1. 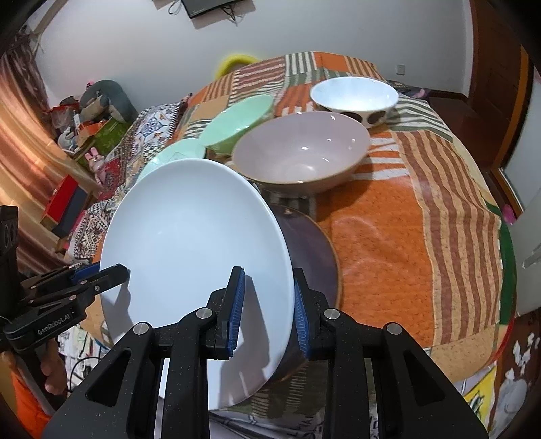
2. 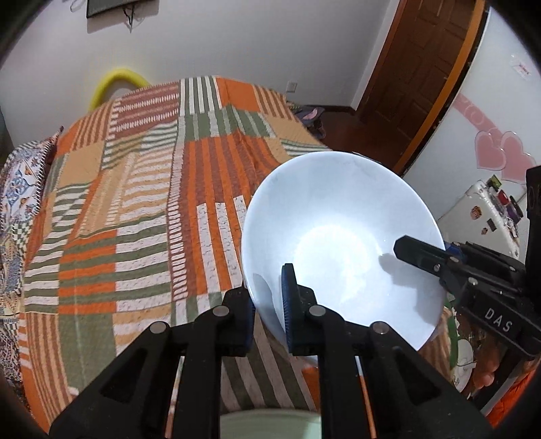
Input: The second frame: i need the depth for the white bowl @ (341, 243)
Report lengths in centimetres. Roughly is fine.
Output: 16 centimeters
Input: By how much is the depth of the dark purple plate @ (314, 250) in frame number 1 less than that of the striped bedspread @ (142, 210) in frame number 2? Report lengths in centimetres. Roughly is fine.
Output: 7 centimeters
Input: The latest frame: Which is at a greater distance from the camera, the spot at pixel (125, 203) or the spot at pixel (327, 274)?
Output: the spot at pixel (125, 203)
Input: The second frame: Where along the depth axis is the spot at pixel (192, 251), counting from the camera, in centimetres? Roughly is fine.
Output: 21 centimeters
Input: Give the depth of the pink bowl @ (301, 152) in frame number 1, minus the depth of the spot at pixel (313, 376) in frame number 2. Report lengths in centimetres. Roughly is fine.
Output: 11 centimeters
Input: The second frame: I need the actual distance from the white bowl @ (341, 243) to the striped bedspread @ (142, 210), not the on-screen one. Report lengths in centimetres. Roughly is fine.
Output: 25 centimeters
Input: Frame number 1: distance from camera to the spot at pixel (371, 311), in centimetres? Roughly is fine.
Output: 14 centimeters
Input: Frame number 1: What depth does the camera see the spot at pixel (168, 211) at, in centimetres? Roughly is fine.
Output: 16 centimeters
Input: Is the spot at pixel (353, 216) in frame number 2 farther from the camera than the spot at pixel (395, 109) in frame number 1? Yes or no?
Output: no
